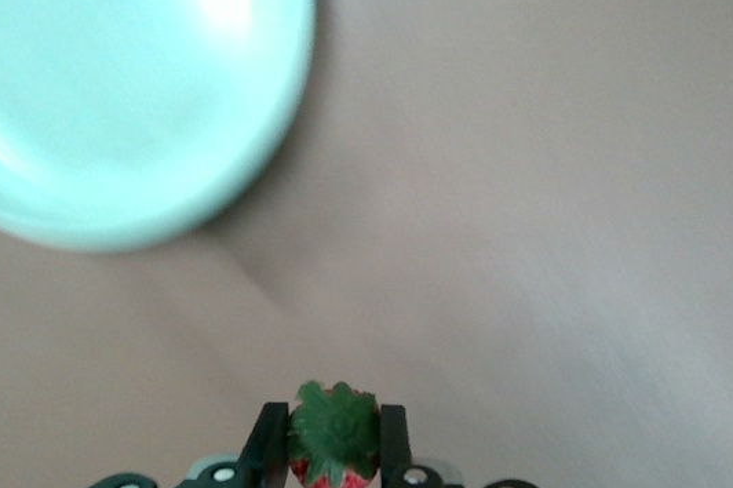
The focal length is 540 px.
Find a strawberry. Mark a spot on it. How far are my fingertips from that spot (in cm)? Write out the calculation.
Where the fingertips would meet: pixel (333, 456), depth: about 16.4 cm
Strawberry: pixel (332, 440), depth: about 14.0 cm
Ahead = object depth - fingertip depth = 14.0 - 16.4 = -2.4 cm
Right of the fingertips: about 0.1 cm
Down from the fingertips: about -1.3 cm
Total distance = sqrt(ahead^2 + right^2 + down^2) = sqrt((-2.4)^2 + 0.1^2 + (-1.3)^2) = 2.7 cm
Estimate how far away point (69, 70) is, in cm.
23.0
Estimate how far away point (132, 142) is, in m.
0.23
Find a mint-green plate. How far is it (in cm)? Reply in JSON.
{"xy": [116, 62], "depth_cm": 22.8}
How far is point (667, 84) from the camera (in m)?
0.22
